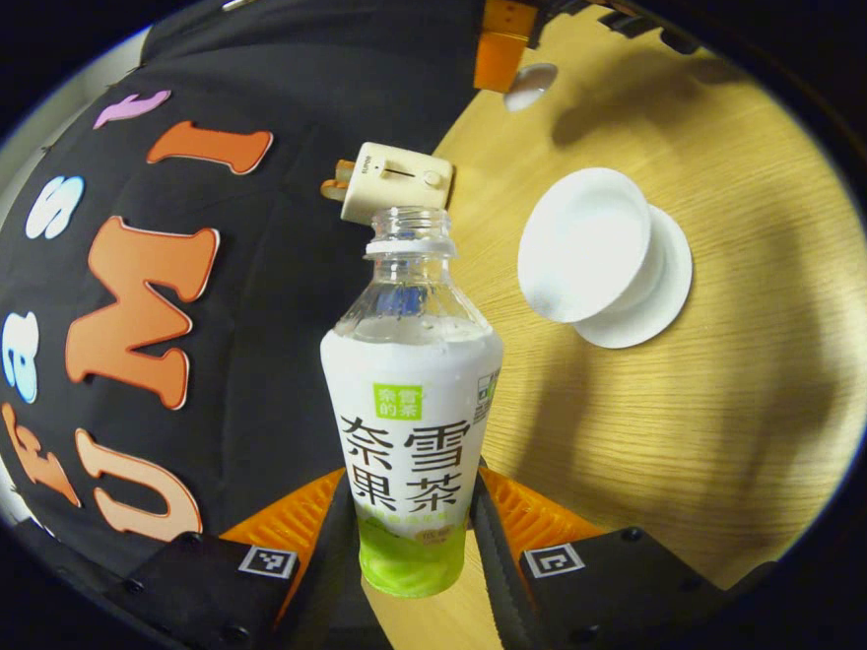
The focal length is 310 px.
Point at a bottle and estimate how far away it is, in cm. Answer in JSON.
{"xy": [410, 347], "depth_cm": 8.5}
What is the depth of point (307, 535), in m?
0.083
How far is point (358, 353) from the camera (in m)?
0.087
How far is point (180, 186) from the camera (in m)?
0.476
